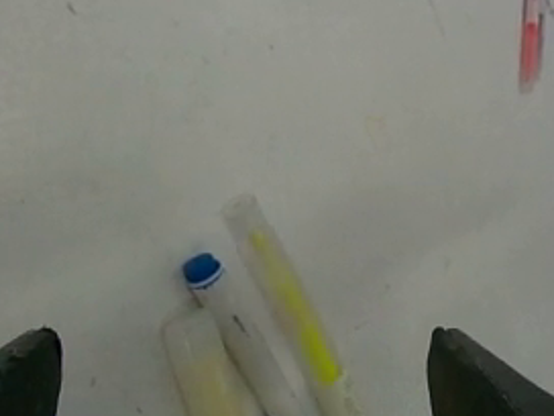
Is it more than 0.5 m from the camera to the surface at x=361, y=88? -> No.
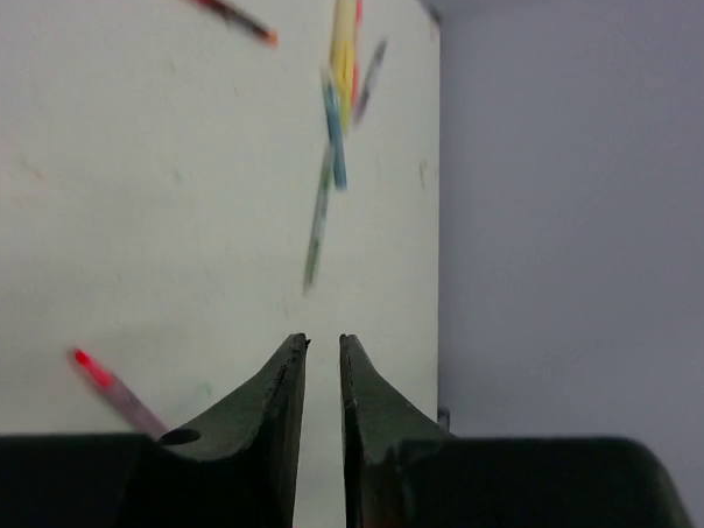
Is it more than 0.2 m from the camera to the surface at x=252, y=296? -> Yes.
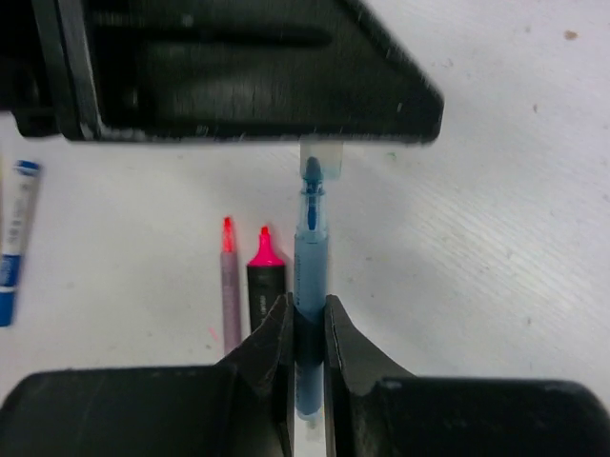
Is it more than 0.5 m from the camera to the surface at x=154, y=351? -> No.
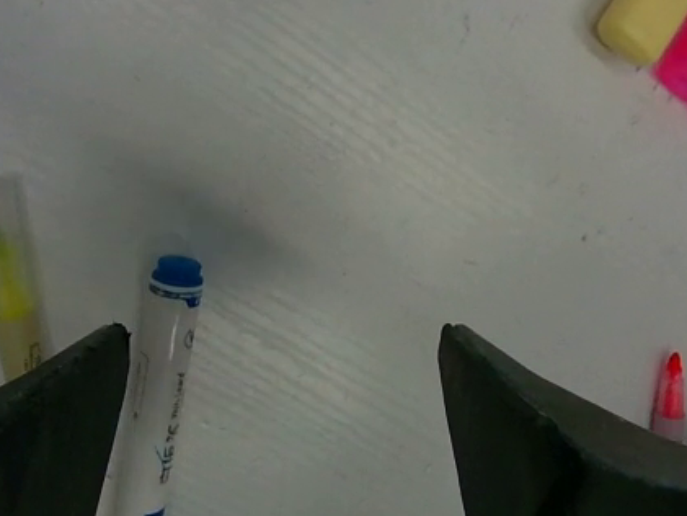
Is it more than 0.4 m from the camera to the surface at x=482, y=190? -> No.
